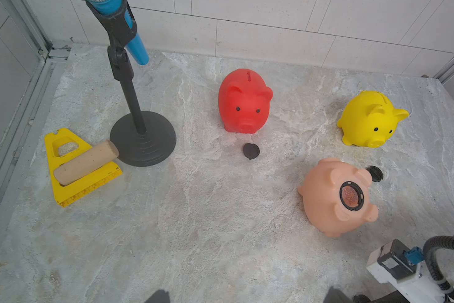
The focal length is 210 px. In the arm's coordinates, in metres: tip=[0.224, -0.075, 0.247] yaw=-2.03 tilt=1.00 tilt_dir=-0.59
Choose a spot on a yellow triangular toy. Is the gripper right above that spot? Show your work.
Yellow triangular toy: pixel (56, 155)
Spot straight below the gripper: (216, 301)
Gap right in the image ≈ -0.274 m
Gap up in the image ≈ 0.195 m
Image right, in the arm's axes = (cos(yaw), sin(yaw)) = (cos(-2.03), sin(-2.03)) = (-0.443, -0.896)
Image up, in the arm's axes = (-sin(yaw), cos(yaw)) = (0.896, -0.443)
Move = gap right × image right + gap up × image up = -0.274 × (-0.443, -0.896) + 0.195 × (0.896, -0.443) = (0.296, 0.159) m
Goal = tip + move = (0.224, -0.075) + (0.296, 0.159) = (0.520, 0.084) m
Length of the move = √(0.296² + 0.159²) = 0.336 m
Lined up (within 0.02 m)? 0.336 ≥ 0.02, so no
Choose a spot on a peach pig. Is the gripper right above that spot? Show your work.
Peach pig: pixel (331, 201)
Spot straight below the gripper: (216, 301)
Gap right in the image ≈ 0.159 m
Gap up in the image ≈ 0.122 m
Image right, in the arm's axes = (cos(yaw), sin(yaw)) = (cos(-2.03), sin(-2.03)) = (-0.443, -0.896)
Image up, in the arm's axes = (-sin(yaw), cos(yaw)) = (0.896, -0.443)
Move = gap right × image right + gap up × image up = 0.159 × (-0.443, -0.896) + 0.122 × (0.896, -0.443) = (0.039, -0.197) m
Goal = tip + move = (0.224, -0.075) + (0.039, -0.197) = (0.263, -0.272) m
Length of the move = √(0.039² + (-0.197)²) = 0.201 m
Lined up (within 0.02 m)? 0.201 ≥ 0.02, so no
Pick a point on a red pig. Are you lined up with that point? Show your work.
Red pig: pixel (243, 102)
Spot straight below the gripper: (216, 301)
Gap right in the image ≈ 0.020 m
Gap up in the image ≈ 0.286 m
Image right, in the arm's axes = (cos(yaw), sin(yaw)) = (cos(-2.03), sin(-2.03)) = (-0.443, -0.896)
Image up, in the arm's axes = (-sin(yaw), cos(yaw)) = (0.896, -0.443)
Move = gap right × image right + gap up × image up = 0.020 × (-0.443, -0.896) + 0.286 × (0.896, -0.443) = (0.247, -0.145) m
Goal = tip + move = (0.224, -0.075) + (0.247, -0.145) = (0.471, -0.220) m
Length of the move = √(0.247² + (-0.145)²) = 0.286 m
Lined up (within 0.02 m)? 0.286 ≥ 0.02, so no
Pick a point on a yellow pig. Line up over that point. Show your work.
Yellow pig: pixel (369, 119)
Spot straight below the gripper: (216, 301)
Gap right in the image ≈ 0.283 m
Gap up in the image ≈ 0.301 m
Image right, in the arm's axes = (cos(yaw), sin(yaw)) = (cos(-2.03), sin(-2.03)) = (-0.443, -0.896)
Image up, in the arm's axes = (-sin(yaw), cos(yaw)) = (0.896, -0.443)
Move = gap right × image right + gap up × image up = 0.283 × (-0.443, -0.896) + 0.301 × (0.896, -0.443) = (0.144, -0.387) m
Goal = tip + move = (0.224, -0.075) + (0.144, -0.387) = (0.368, -0.462) m
Length of the move = √(0.144² + (-0.387)²) = 0.413 m
Lined up to begin with (within 0.02 m)? 0.413 ≥ 0.02, so no
